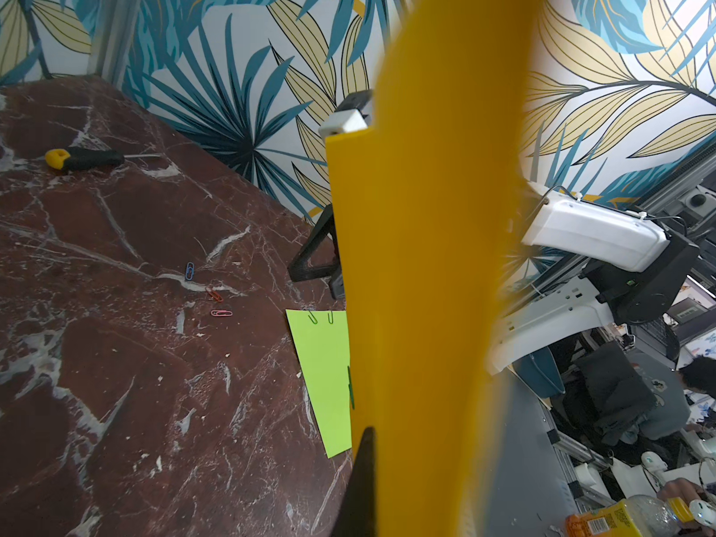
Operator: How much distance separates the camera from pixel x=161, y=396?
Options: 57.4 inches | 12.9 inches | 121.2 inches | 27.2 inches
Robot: 12.9 inches
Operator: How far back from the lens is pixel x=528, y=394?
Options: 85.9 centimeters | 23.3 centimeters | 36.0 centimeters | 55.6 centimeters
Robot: 85.9 centimeters
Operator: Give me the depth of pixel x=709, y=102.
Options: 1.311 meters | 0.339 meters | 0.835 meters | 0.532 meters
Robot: 0.532 meters
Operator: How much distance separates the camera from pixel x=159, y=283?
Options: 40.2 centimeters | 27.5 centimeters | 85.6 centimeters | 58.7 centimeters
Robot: 40.2 centimeters
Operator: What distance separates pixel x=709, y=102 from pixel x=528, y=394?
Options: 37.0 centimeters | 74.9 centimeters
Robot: 74.9 centimeters
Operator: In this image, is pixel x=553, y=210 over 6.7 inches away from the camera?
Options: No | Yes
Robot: Yes
